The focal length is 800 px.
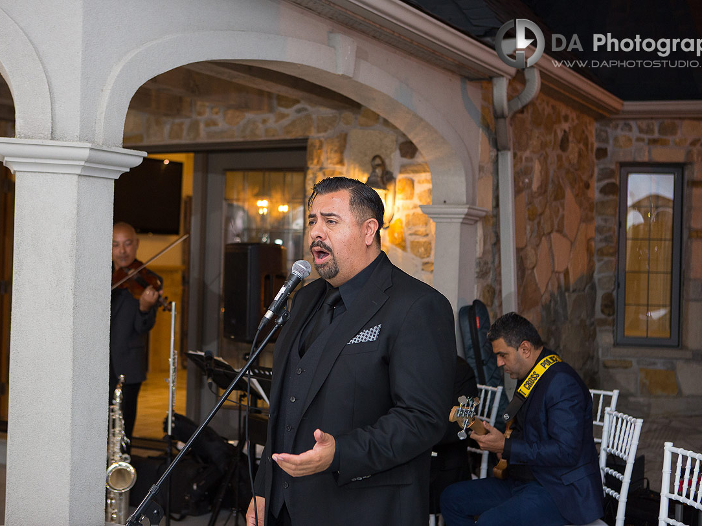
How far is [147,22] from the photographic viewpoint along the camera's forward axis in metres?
2.81

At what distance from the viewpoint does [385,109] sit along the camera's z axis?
437cm

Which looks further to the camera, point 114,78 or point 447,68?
point 447,68

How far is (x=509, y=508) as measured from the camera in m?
3.07

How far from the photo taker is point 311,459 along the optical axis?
176cm

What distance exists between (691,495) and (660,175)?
5.08 meters

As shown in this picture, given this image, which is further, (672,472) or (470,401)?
(672,472)

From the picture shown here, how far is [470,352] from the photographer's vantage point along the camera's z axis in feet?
16.0

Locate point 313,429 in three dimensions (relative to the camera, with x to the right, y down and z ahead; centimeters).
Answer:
(-9, 42, 199)

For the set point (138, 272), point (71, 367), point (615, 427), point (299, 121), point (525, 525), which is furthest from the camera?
point (299, 121)

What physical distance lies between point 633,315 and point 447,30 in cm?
399

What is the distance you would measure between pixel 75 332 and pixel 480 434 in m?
1.65

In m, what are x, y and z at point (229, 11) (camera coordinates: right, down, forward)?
(-0.48, -1.00, 3.17)

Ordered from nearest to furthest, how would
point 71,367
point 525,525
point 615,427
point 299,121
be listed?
point 71,367, point 525,525, point 615,427, point 299,121

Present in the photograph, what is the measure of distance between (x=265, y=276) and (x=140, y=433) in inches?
79.7

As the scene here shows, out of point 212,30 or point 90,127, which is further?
point 212,30

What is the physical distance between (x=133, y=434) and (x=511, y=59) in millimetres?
3871

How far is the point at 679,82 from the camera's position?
6881 mm

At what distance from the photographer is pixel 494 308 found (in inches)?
207

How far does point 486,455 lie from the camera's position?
155 inches

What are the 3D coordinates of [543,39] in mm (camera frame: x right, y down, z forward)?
(1196, -1391, 4962)

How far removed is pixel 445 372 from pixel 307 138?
12.4ft

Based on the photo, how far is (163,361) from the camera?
925cm
